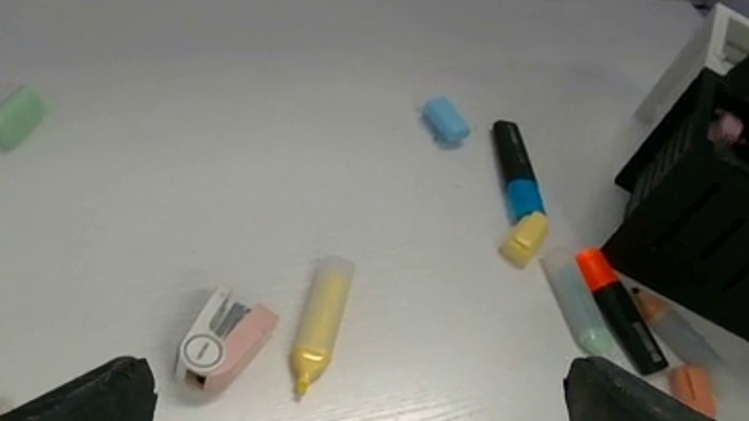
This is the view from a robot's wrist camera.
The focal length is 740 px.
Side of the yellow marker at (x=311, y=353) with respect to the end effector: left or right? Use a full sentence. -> Horizontally, the yellow marker at (x=311, y=353) is offset from the gripper to the left.
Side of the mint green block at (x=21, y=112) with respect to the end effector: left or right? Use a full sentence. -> Horizontally, the mint green block at (x=21, y=112) is offset from the gripper to the left.
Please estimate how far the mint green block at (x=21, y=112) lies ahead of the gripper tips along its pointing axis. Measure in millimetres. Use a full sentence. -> Along where the gripper points, the separation between its tips and the mint green block at (x=21, y=112) is 312 millimetres.
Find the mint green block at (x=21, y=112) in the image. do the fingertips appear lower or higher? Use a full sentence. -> In the image, the fingertips appear lower than the mint green block at (x=21, y=112).
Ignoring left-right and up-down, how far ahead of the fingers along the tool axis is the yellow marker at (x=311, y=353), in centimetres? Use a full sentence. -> Depth-wise, along the approach, the yellow marker at (x=311, y=353) lies in front of the fingers by 17.3 centimetres.
